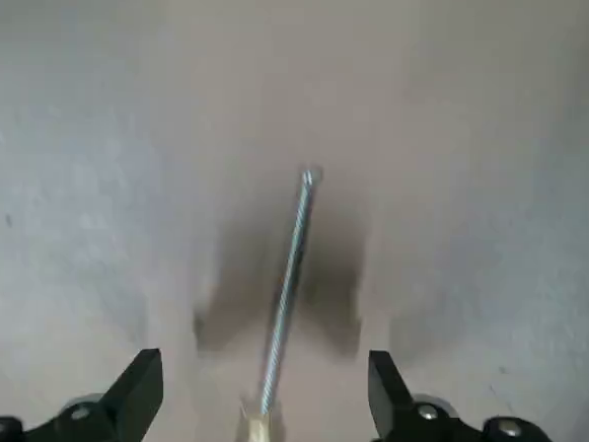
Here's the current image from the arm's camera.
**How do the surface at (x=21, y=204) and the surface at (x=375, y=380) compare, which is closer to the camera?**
The surface at (x=375, y=380)

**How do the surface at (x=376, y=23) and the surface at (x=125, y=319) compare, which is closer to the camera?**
The surface at (x=376, y=23)

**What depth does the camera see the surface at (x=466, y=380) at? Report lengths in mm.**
158 millimetres

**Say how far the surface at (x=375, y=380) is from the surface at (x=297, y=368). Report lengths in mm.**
45 millimetres

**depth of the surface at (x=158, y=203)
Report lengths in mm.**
151 millimetres

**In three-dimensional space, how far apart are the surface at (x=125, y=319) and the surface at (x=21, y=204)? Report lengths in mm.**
62 millimetres

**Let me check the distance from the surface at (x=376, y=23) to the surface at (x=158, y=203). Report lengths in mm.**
102 millimetres

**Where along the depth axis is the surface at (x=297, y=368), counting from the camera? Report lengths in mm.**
162 millimetres

